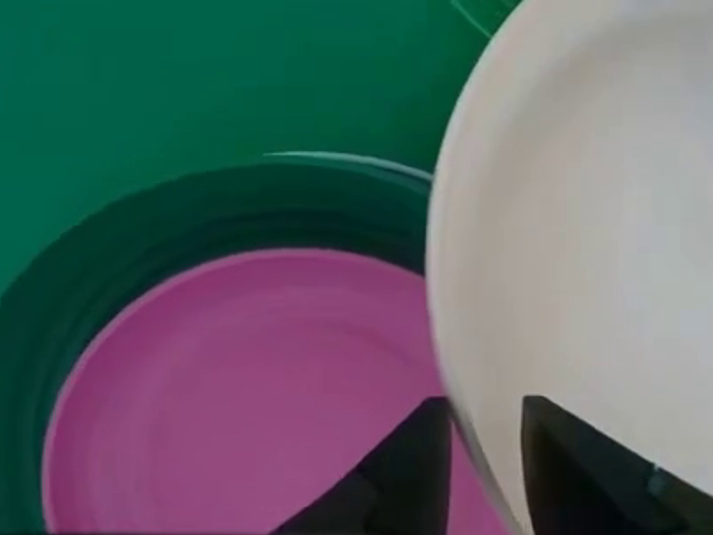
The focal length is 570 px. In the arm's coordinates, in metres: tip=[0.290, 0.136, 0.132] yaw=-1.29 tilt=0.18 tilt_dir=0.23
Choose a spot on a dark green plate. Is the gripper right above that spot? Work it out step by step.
Dark green plate: pixel (14, 381)
Where the gripper would land: (481, 404)
Offset right in the picture ≈ -0.161 m
Offset up in the picture ≈ -0.020 m, after correcting for the viewing angle (in raw pixels, the point is above the landing spot)
Picture right, in the arm's axes = (cos(yaw), sin(yaw)) = (cos(-1.29), sin(-1.29)) = (0.277, -0.961)
Picture up, in the arm's axes = (-sin(yaw), cos(yaw)) = (0.961, 0.277)
Move = offset right × picture right + offset up × picture up = -0.161 × (0.277, -0.961) + (-0.020) × (0.961, 0.277) = (-0.064, 0.149) m
Target = tip + move = (0.290, 0.136) + (-0.064, 0.149) = (0.226, 0.285) m
Distance to move = √((-0.064)² + 0.149²) = 0.162 m
Lined up (within 0.02 m)? 0.162 ≥ 0.02, so no
